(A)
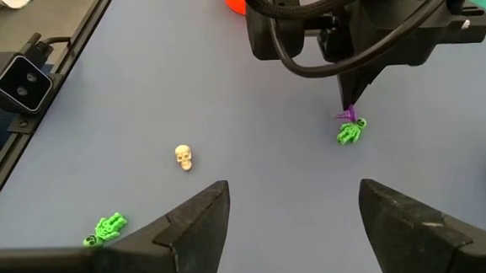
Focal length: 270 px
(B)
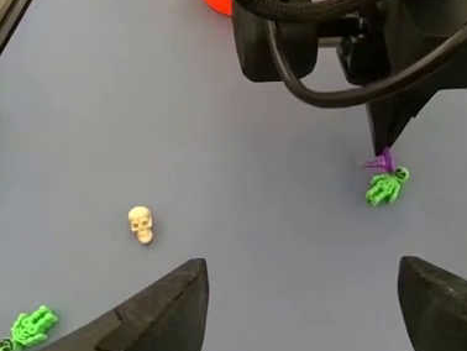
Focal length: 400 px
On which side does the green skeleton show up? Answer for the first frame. right
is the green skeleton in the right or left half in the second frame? right
